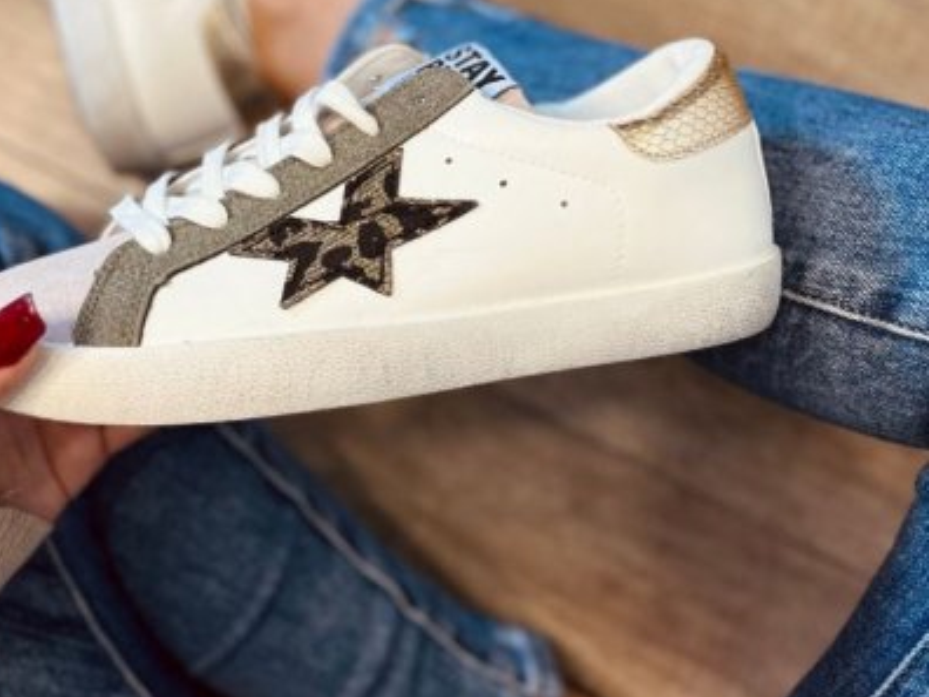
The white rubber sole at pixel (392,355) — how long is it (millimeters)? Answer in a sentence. The length of the white rubber sole at pixel (392,355) is about 245 millimetres.
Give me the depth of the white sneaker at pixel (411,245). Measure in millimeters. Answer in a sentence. Relative to the camera, the white sneaker at pixel (411,245) sits at a depth of 582 millimetres.
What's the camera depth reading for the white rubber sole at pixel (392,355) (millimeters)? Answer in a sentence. The white rubber sole at pixel (392,355) appears at a camera distance of 589 millimetres.
